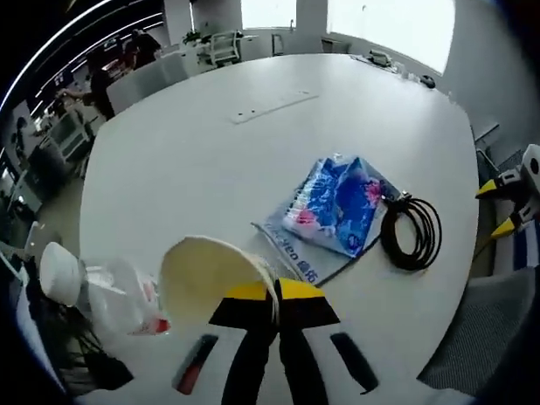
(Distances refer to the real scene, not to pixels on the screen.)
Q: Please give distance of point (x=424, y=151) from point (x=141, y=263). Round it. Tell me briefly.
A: Around 64 centimetres.
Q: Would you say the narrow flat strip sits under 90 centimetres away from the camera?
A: Yes.
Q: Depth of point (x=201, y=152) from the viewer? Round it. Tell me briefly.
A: Maybe 34 centimetres.
